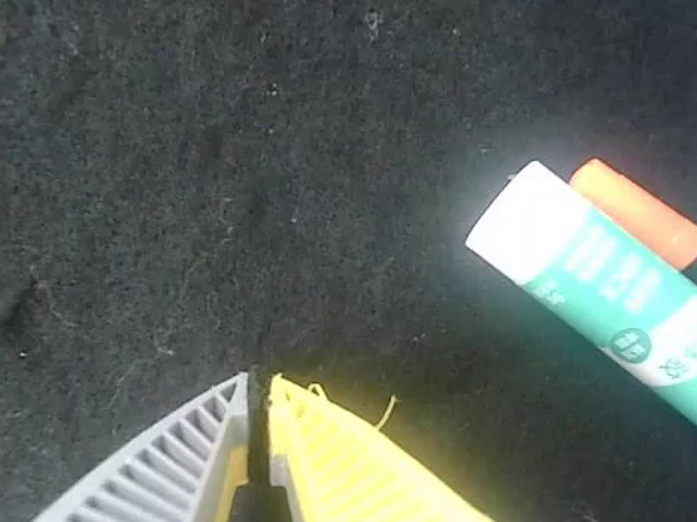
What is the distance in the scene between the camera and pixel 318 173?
0.15 m

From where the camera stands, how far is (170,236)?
14.6 cm

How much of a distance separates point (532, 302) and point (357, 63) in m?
0.06

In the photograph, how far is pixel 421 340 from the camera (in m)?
0.14

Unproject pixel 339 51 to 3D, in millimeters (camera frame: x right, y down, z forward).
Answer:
(-2, -45, 148)

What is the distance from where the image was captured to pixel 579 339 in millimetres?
145

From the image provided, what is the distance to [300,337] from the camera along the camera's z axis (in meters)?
0.14

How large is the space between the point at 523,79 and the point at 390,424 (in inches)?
3.04

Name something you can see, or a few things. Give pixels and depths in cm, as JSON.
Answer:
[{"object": "green-and-white glue stick", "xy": [626, 312], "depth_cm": 12.2}, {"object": "orange marker", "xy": [651, 224], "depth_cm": 13.3}]

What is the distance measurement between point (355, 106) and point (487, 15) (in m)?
0.03

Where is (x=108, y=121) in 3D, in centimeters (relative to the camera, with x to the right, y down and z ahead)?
(-5.3, -3.1, 14.9)

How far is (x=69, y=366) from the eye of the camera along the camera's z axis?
146mm

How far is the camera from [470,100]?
0.15 meters

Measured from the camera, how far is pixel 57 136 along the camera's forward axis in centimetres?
14.9

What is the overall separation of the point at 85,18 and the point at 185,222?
5.1cm
